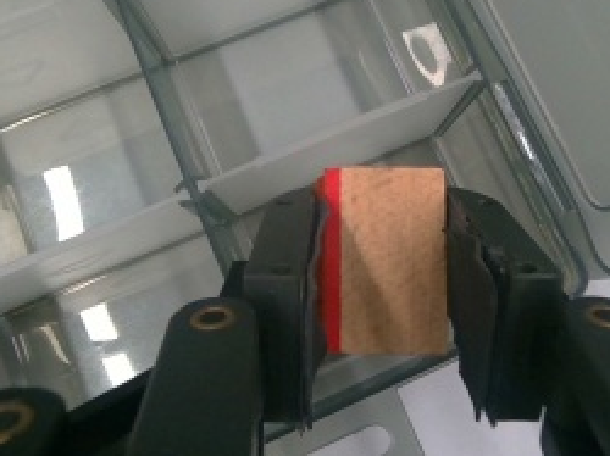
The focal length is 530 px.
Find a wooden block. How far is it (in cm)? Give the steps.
Pixel: (381, 267)
Opposite edges: (384, 169), (384, 352)
Apparent size = 352 - 169 = 183 px
True size: about 2.9 cm
Depth = focal length * true size / apparent size = 530 * 2.9 / 183 = 8.4 cm
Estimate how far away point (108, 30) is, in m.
0.123
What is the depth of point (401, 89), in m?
0.152
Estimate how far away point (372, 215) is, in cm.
8.5
